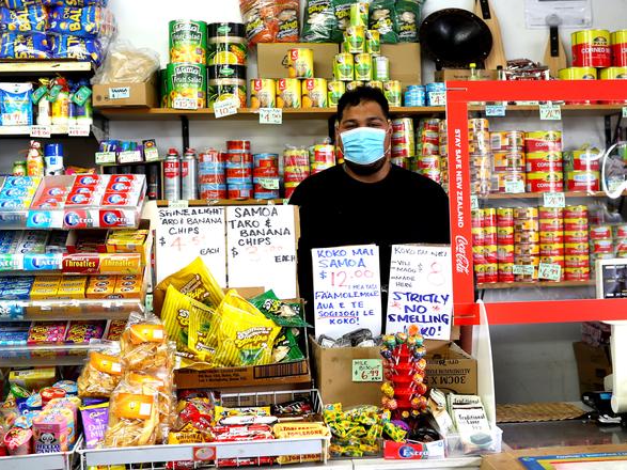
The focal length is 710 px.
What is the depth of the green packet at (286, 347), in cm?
202.9
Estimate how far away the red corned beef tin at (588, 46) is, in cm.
465.2
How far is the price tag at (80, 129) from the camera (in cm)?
410.9
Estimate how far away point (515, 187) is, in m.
2.396
